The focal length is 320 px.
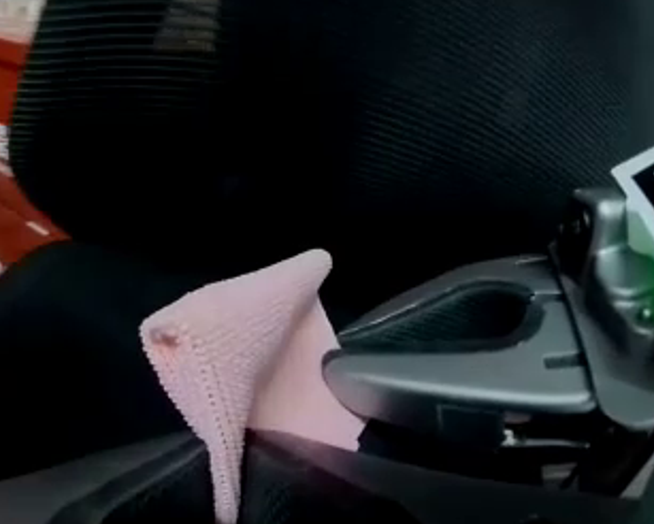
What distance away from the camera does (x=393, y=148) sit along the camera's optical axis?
0.16 m

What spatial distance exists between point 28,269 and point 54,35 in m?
0.11

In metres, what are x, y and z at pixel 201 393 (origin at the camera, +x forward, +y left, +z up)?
(0.086, 0.035, -0.039)

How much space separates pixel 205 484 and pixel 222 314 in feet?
0.18

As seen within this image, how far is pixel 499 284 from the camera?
14.4 centimetres

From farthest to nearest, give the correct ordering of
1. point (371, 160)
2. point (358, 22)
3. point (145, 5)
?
point (371, 160) → point (358, 22) → point (145, 5)

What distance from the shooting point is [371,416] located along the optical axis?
12.9 cm

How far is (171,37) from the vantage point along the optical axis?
10.2 centimetres

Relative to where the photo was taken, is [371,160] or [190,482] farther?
[371,160]

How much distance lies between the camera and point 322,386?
0.445ft

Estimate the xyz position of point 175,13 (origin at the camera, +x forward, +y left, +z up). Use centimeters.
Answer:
(9.7, 5.1, 9.8)

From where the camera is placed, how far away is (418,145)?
16.4 cm

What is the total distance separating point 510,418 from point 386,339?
0.208ft

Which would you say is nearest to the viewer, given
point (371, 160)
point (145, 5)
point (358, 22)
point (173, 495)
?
point (173, 495)

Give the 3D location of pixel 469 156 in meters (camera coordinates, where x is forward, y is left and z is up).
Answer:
(0.174, -0.079, 0.056)

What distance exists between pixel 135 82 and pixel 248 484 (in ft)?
0.52

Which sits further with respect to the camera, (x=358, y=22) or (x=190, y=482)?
(x=358, y=22)

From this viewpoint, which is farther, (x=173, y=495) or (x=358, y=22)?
(x=358, y=22)

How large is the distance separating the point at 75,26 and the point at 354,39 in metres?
0.12

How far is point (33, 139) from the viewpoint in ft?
0.34

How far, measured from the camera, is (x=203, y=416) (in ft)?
0.28

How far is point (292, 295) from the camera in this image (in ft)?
0.40

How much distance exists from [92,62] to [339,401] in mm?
179
